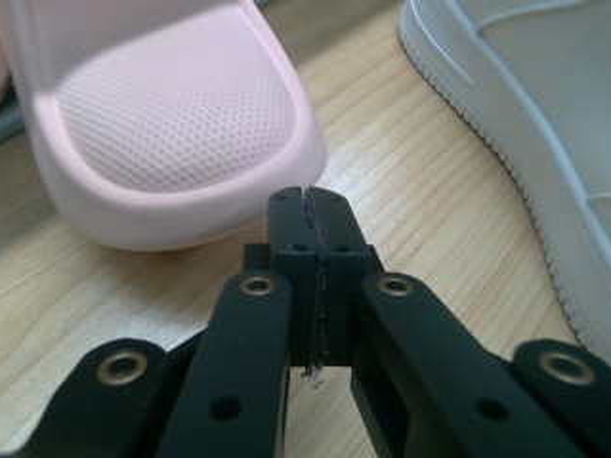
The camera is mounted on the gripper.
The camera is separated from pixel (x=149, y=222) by 10.3 cm.
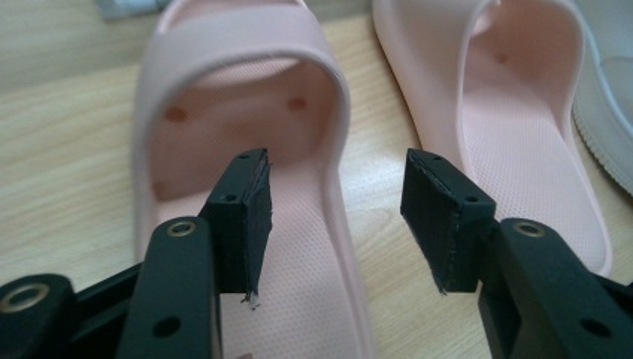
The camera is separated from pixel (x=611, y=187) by 22.6 cm.
